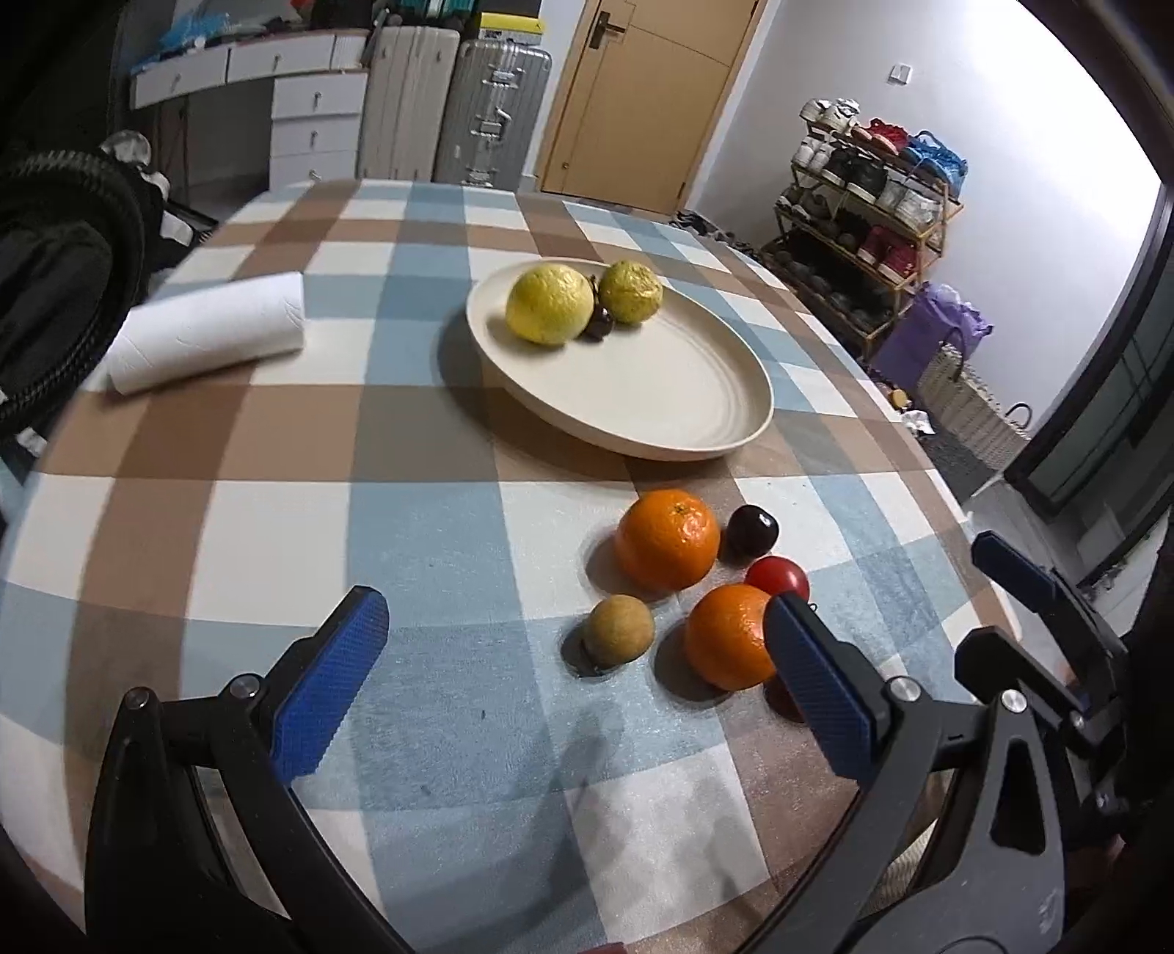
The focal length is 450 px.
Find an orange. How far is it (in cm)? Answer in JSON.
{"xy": [666, 538], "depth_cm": 16.2}
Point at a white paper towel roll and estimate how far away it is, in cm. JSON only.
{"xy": [210, 329], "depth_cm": 16.9}
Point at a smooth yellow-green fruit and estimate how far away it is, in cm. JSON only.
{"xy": [552, 303], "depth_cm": 24.2}
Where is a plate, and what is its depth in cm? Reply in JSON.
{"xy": [674, 385], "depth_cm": 28.6}
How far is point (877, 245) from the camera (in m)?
1.18
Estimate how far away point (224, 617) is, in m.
0.12
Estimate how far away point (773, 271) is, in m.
1.59
